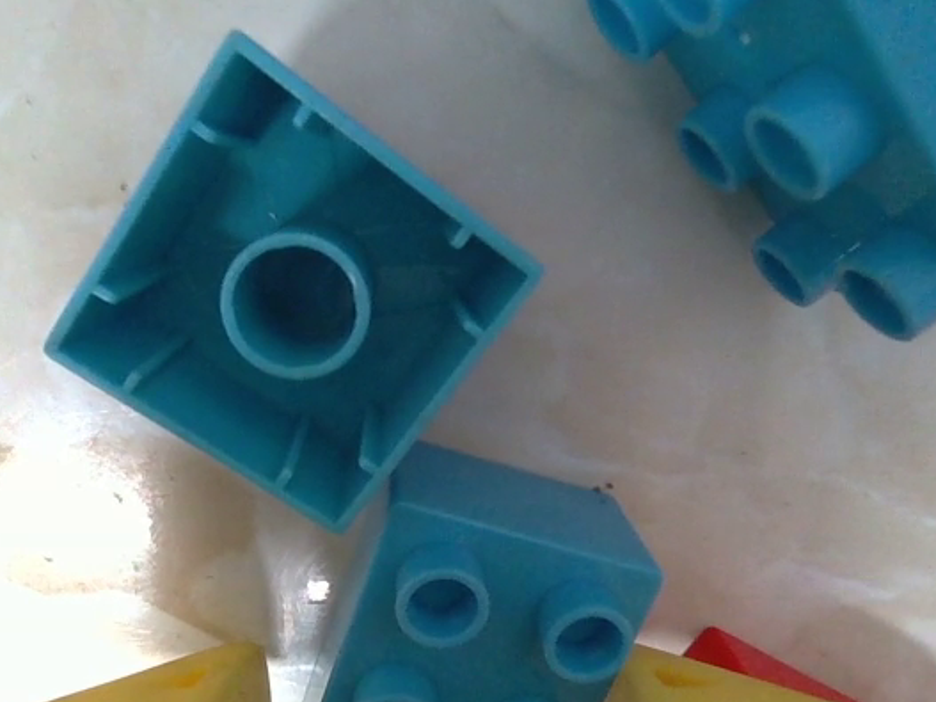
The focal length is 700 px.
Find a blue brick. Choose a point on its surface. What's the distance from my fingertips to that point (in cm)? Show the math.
Where the fingertips would meet: at (431, 677), depth ~ 9.3 cm
Blue brick: at (290, 297), depth ~ 7.5 cm
Ahead = object depth - fingertip depth = 7.5 - 9.3 = -1.8 cm
Right of the fingertips ~ -1.5 cm
Down from the fingertips ~ -4.8 cm
Distance = sqrt(ahead**2 + right**2 + down**2) = sqrt((-1.8)**2 + (-1.5)**2 + (-4.8)**2) = 5.3 cm
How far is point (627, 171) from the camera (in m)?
0.080
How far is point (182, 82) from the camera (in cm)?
7.4
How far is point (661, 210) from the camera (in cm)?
8.1
